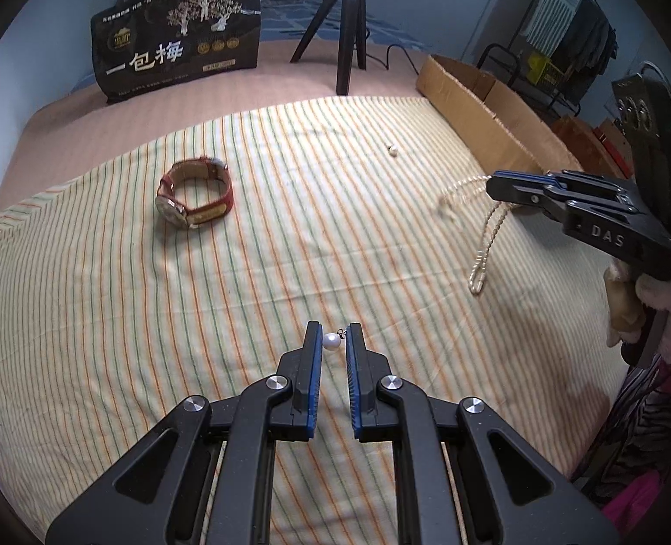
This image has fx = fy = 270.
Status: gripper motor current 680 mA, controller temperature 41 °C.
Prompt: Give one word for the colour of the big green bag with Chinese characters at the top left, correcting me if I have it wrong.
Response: Black

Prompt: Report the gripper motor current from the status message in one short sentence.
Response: The gripper motor current is 680 mA.

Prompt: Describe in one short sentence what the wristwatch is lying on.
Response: The wristwatch is lying on a striped cloth.

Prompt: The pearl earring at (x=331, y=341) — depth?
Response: ~11.5 centimeters

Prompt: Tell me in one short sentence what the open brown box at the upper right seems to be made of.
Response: The open box seems to be made of cardboard.

